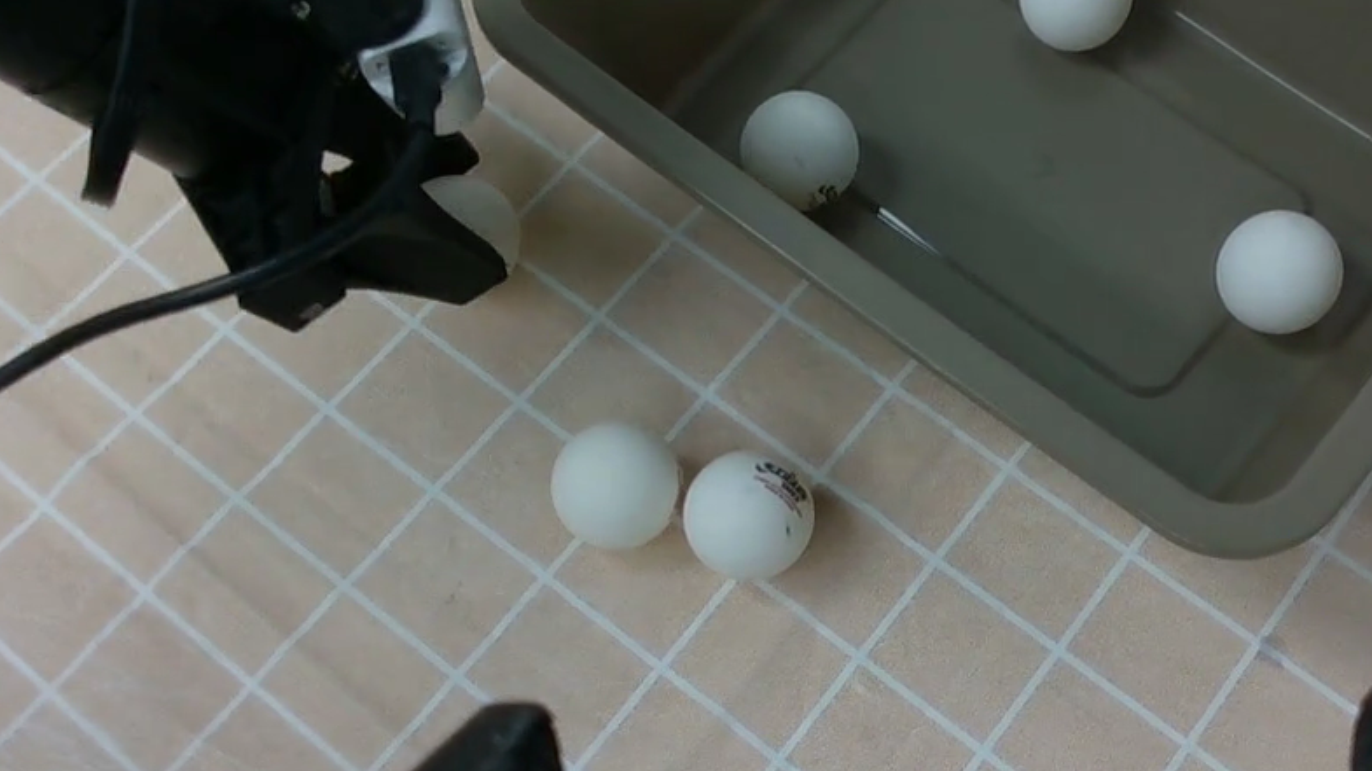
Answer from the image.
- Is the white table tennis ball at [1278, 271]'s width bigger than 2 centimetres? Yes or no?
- yes
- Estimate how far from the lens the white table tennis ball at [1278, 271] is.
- 51.1 centimetres, roughly.
